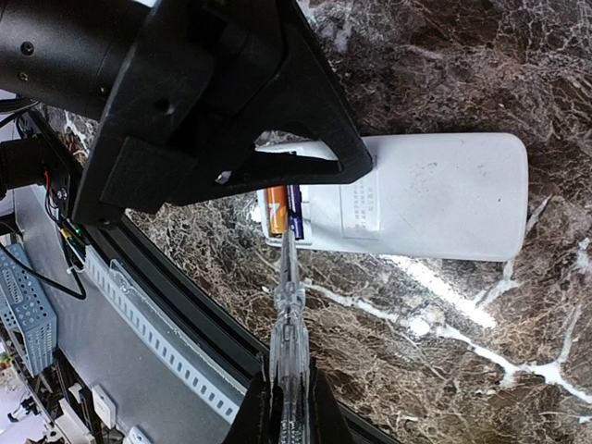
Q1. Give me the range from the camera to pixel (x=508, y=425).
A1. 13.8 centimetres.

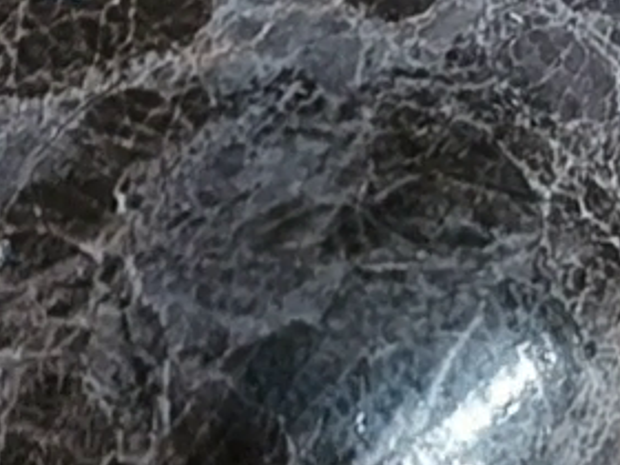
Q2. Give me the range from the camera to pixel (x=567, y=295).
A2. 12.2 centimetres.

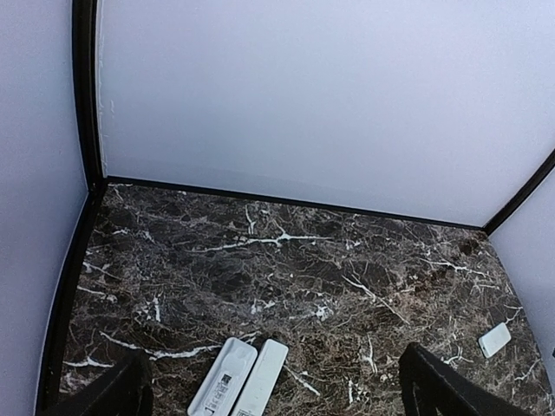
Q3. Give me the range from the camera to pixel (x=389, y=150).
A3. 58.5 centimetres.

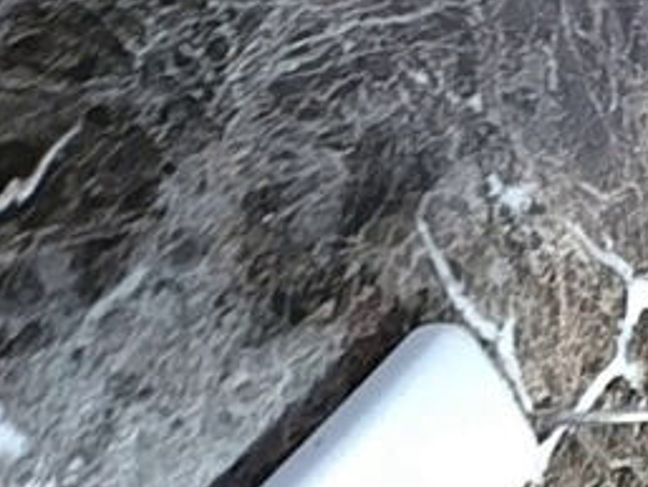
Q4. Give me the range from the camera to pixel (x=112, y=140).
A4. 19.3 centimetres.

